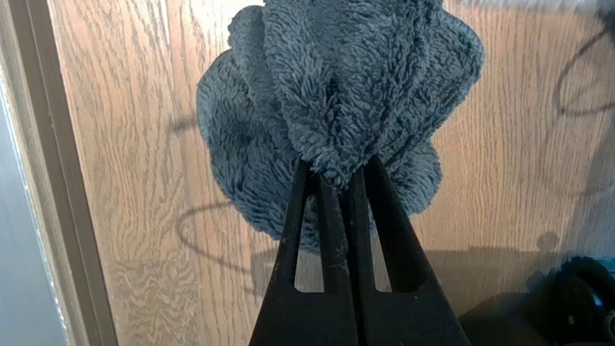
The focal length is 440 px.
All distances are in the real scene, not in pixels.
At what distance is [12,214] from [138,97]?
6.88 inches

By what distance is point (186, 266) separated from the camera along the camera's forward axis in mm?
589

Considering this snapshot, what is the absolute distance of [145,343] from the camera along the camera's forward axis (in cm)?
64.4

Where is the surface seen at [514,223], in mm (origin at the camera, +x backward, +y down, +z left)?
(-562, 64, -261)

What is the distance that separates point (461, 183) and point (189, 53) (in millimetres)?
348

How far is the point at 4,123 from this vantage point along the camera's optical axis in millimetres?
419

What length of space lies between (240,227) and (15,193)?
9.70 inches

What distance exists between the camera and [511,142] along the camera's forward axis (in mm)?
521

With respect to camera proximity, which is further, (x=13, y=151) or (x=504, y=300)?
(x=504, y=300)

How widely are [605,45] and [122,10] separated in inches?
20.04

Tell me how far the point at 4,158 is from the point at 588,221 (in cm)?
66.2

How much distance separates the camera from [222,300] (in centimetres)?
61.0

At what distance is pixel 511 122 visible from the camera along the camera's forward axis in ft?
1.676

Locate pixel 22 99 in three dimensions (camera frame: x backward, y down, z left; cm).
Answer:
(-43.0, -7.2, 27.8)

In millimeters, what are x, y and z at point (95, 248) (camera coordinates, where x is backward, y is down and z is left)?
(-575, 98, 276)

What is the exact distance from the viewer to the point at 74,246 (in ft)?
1.715

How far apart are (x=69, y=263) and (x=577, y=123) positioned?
0.608m

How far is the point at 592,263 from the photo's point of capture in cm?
52.0

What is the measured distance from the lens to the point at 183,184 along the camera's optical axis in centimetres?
54.0
